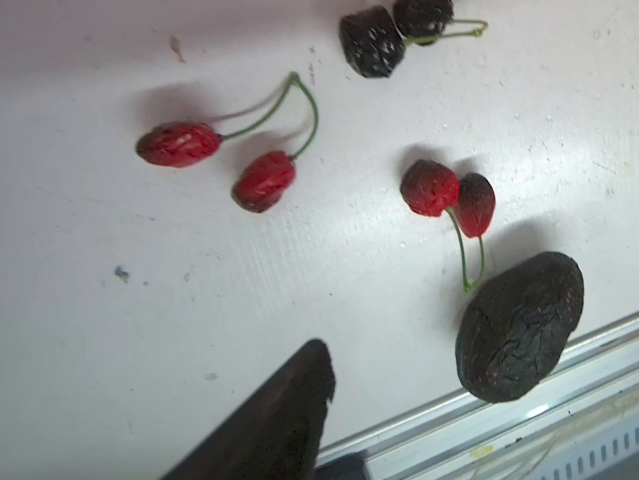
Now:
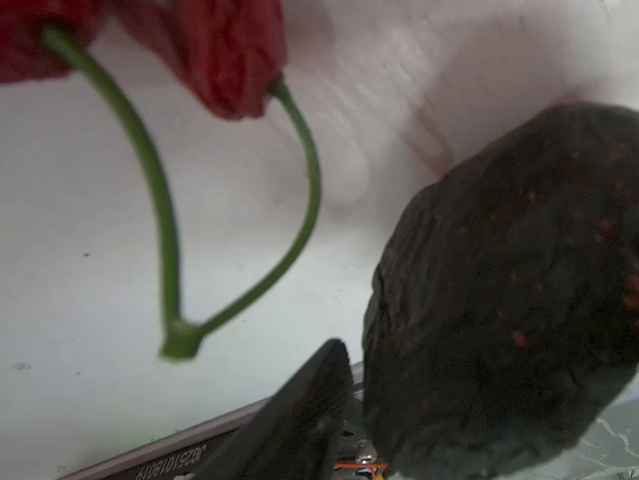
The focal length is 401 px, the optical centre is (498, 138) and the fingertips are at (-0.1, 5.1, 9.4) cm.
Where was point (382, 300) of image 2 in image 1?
[480, 318]
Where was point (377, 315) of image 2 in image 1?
[479, 321]
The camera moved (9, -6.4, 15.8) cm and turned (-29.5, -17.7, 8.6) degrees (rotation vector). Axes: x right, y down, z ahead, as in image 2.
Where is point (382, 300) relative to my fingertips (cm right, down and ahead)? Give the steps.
In image 1: (480, 318)
Lens distortion: small
Without the rotation = (480, 318) rotated by (29.5, 17.7, -8.6) degrees = (616, 94)
Parallax in x = 616 − 382 = 234 px
Pixels from centre = 616 − 498 = 118 px
Depth = (focal length × move right − pixels from centre × move ahead) ÷ parallax = (401 × 9 − 118 × 15.8) ÷ 234 = (3609 − 1864.4) ÷ 234 = 1744.6 ÷ 234 = 7.5 cm
Right of the camera ≈ -2.2 cm
Down from the camera ≈ 2.8 cm
Offset = (right, down, depth) − fingertips = (-2.2, 2.8, 7.5) − (-0.1, 5.1, 9.4) = (-2.1, -2.3, -1.9) cm
Would closing now pinch that exact spot? no
